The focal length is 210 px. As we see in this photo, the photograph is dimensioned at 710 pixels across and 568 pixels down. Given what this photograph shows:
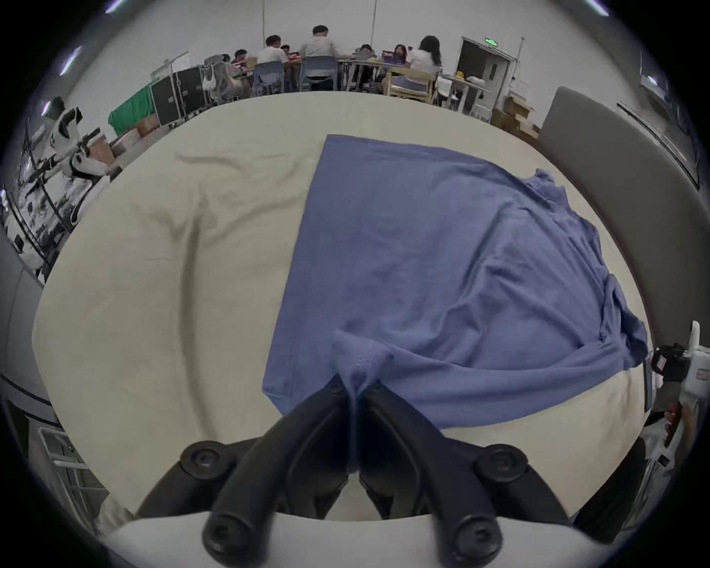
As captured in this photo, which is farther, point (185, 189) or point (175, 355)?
point (185, 189)

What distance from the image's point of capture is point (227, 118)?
491mm

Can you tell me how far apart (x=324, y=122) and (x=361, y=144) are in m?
0.18

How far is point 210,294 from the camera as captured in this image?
0.551ft

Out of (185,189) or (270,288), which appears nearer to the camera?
(270,288)

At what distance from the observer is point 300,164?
11.18 inches

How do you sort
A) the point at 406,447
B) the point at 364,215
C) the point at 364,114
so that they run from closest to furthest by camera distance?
the point at 406,447, the point at 364,215, the point at 364,114

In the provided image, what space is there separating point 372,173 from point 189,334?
29.8cm

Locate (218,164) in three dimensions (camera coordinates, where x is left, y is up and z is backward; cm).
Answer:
(24.9, 22.0, -28.9)

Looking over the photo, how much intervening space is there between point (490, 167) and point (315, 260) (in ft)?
1.36

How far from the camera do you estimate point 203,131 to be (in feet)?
1.41

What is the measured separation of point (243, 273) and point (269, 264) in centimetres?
2.7

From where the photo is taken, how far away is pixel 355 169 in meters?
0.28

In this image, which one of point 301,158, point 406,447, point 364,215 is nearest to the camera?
point 406,447

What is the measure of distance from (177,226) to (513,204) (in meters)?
0.52

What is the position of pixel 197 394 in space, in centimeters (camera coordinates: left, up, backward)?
(13.0, -9.0, -12.6)

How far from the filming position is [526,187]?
31.2 cm

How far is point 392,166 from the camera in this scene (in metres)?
0.30

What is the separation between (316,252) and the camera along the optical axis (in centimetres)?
20.5

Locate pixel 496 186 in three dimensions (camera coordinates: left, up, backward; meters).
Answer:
(-0.263, 0.185, -0.308)

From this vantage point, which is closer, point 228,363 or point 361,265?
point 228,363

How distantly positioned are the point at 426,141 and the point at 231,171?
15.95 inches

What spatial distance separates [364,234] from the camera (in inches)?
8.67
